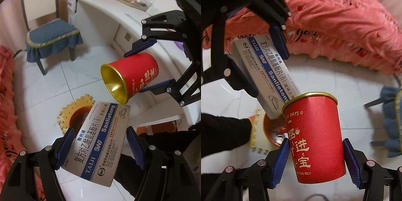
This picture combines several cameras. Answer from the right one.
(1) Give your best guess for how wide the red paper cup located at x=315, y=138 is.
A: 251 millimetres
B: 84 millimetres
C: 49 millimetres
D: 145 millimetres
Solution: C
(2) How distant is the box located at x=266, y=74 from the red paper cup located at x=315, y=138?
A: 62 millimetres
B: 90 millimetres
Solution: B
